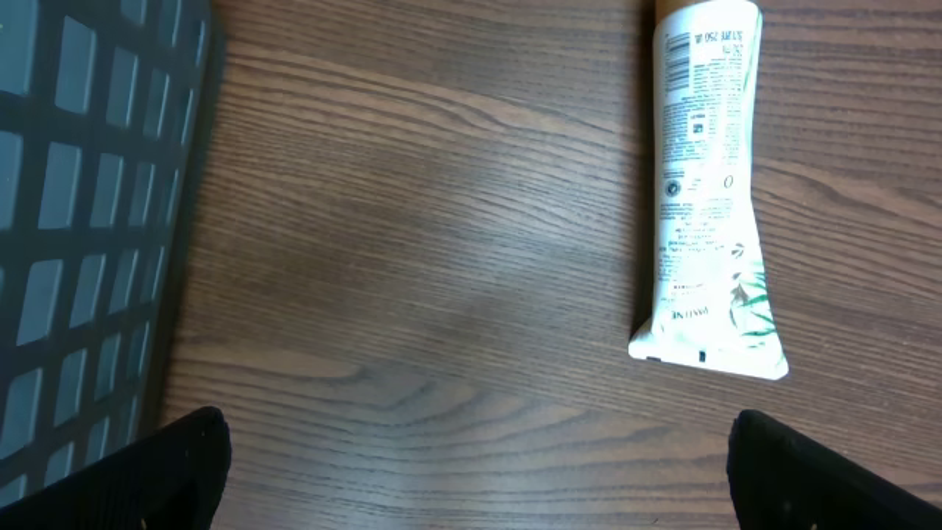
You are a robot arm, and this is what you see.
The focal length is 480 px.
forward gap from fingertips along the gripper's pointing direction to the white packet near 708,330 (mm) = 130
the white packet near 708,330 left/right of gripper = right
